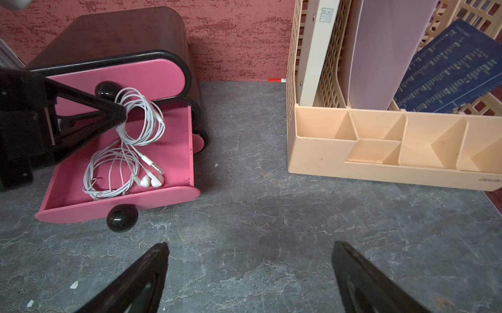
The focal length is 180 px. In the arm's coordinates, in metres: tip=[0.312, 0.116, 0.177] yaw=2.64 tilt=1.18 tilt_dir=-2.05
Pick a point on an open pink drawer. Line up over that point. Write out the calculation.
Open pink drawer: pixel (168, 196)
Going straight down, the gripper lands at: (255, 289)
Offset right in the picture ~ -0.105 m
Offset up in the picture ~ 0.081 m
Picture right, in the arm's axes = (cos(yaw), sin(yaw)) = (cos(2.64), sin(2.64)) = (-0.877, 0.481)
Picture up, in the arm's axes = (-sin(yaw), cos(yaw)) = (-0.481, -0.877)
Move = offset right * picture right + offset up * picture up = -0.105 * (-0.877, 0.481) + 0.081 * (-0.481, -0.877) = (0.053, -0.122) m
Target = tip + move = (0.312, 0.116) + (0.053, -0.122) = (0.365, -0.006) m
Distance to move = sqrt(0.053**2 + (-0.122)**2) = 0.133 m
Lined up before the move (within 0.02 m)? 0.133 >= 0.02, so no
